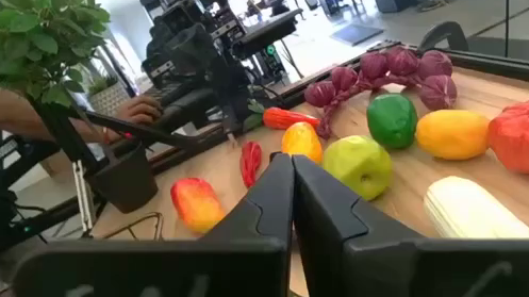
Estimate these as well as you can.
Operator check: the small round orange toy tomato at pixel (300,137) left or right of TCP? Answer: Hmm, right.
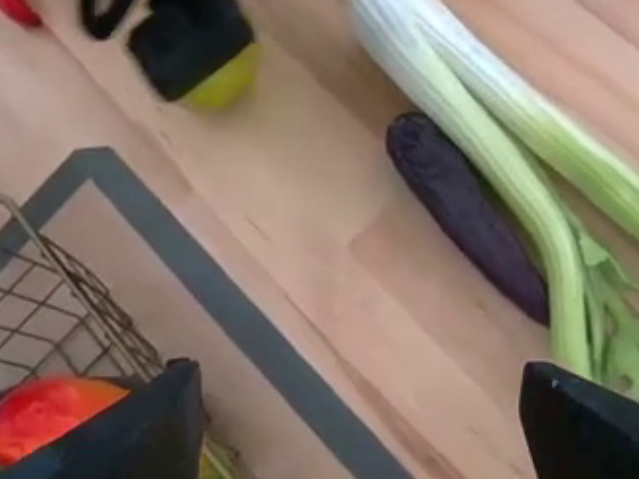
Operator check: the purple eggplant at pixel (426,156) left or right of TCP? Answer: Hmm, right.
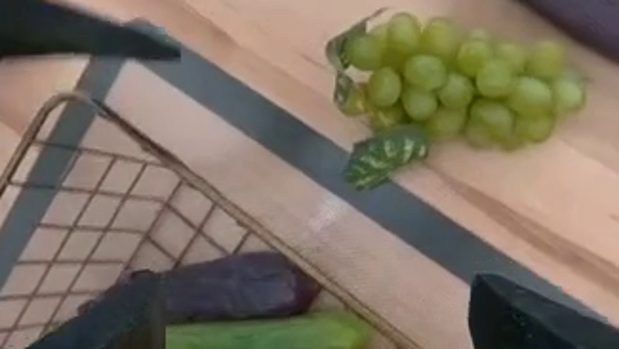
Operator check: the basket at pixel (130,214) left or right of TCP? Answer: Hmm, left.
